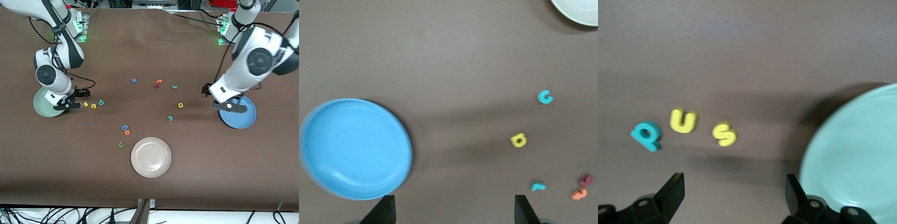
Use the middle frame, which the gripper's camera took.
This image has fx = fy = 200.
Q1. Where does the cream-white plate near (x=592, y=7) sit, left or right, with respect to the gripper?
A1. right

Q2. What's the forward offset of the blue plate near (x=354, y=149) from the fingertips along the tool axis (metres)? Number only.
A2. 0.222

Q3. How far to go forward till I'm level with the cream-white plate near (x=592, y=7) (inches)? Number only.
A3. 7.9

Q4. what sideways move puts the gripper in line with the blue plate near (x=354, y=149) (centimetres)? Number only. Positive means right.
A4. -20.9

